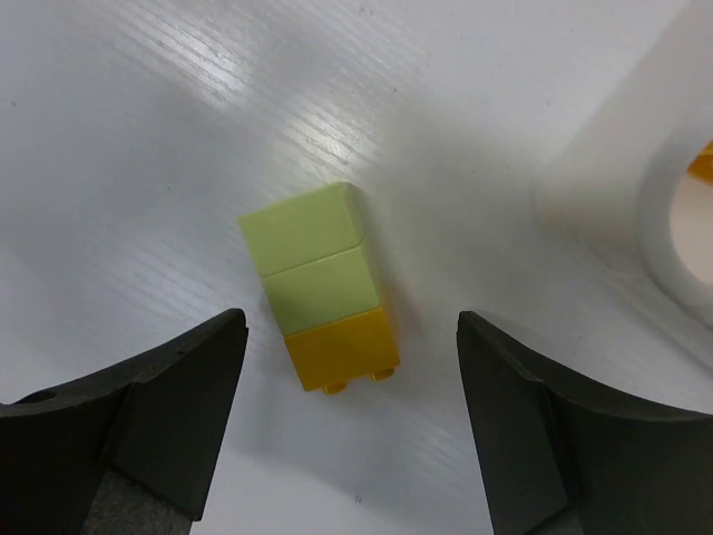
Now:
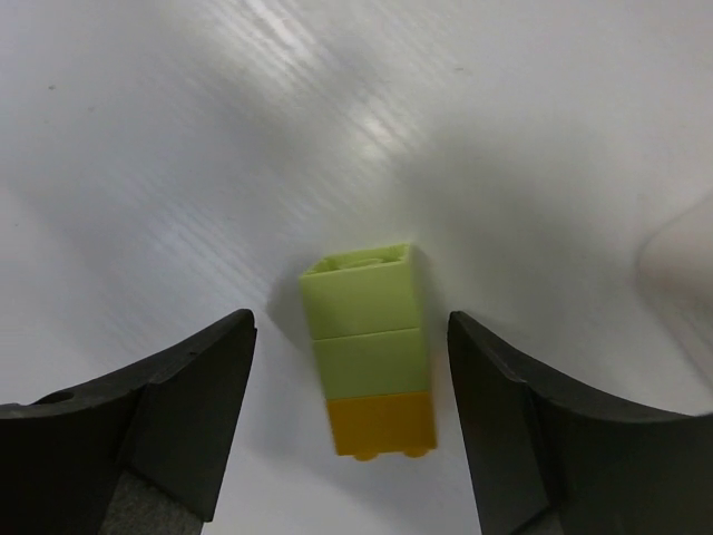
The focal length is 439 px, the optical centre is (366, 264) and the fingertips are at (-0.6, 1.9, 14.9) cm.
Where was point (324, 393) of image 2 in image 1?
[282, 332]
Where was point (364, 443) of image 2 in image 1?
[330, 375]
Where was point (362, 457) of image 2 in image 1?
[331, 389]
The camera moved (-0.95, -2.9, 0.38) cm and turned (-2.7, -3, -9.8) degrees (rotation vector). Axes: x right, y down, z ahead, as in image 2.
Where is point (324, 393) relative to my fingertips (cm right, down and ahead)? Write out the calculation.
In image 1: (282, 332)
Lens distortion: small
Corrected for the turn = (282, 332) rotated by (2.7, 3, 9.8) degrees = (297, 297)
Shift in y = 297 - 393 = -96 px
Pixels from centre = 297 - 264 = 33 px
Depth = (focal length * move down - pixels from centre * move ahead) / shift = (439 * (-2.9) - 33 * 0.38) / (-96) = (-1273.1 - 12.54) / (-96) = -1285.64 / (-96) = 13.4 cm
Right of the camera = (x - centre x) * depth / focal length = (324 - 366) * 13.4 / 439 = -1.3 cm
Down from the camera = (y - centre y) * depth / focal length = (393 - 264) * 13.4 / 439 = 3.9 cm
From the fingertips = (right, down, depth) - fingertips = (-1.3, 3.9, 13.4) - (-0.6, 1.9, 14.9) = (-0.7, 2.0, -1.5) cm
Between the fingers? maybe
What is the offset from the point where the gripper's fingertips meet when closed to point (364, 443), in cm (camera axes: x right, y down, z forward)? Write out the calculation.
In image 1: (330, 375)
Lens distortion: small
Corrected for the turn = (330, 375) rotated by (2.7, 3, 9.8) degrees = (337, 347)
Shift in y = 347 - 443 = -96 px
Pixels from centre = 347 - 264 = 83 px
Depth = (focal length * move down - pixels from centre * move ahead) / shift = (439 * (-2.9) - 83 * 0.38) / (-96) = (-1273.1 - 31.54) / (-96) = -1304.64 / (-96) = 13.6 cm
Right of the camera = (x - centre x) * depth / focal length = (364 - 366) * 13.6 / 439 = -0.1 cm
Down from the camera = (y - centre y) * depth / focal length = (443 - 264) * 13.6 / 439 = 5.5 cm
From the fingertips = (right, down, depth) - fingertips = (-0.1, 5.5, 13.6) - (-0.6, 1.9, 14.9) = (0.5, 3.6, -1.3) cm
Between the fingers? maybe
